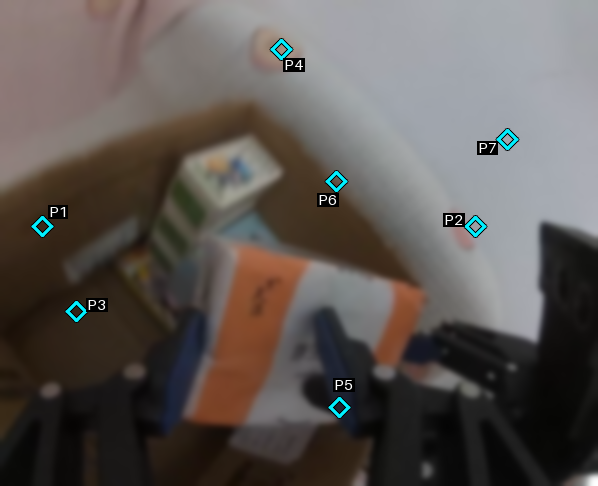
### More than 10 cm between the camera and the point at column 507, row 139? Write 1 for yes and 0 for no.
1

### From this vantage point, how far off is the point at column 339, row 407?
7.6 cm.

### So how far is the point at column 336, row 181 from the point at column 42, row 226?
24.1 cm.

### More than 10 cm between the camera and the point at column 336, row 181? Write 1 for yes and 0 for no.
1

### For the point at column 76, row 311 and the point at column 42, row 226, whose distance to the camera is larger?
The point at column 76, row 311.

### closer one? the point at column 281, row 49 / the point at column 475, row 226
The point at column 281, row 49.

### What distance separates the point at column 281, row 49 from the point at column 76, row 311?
33.9 cm.

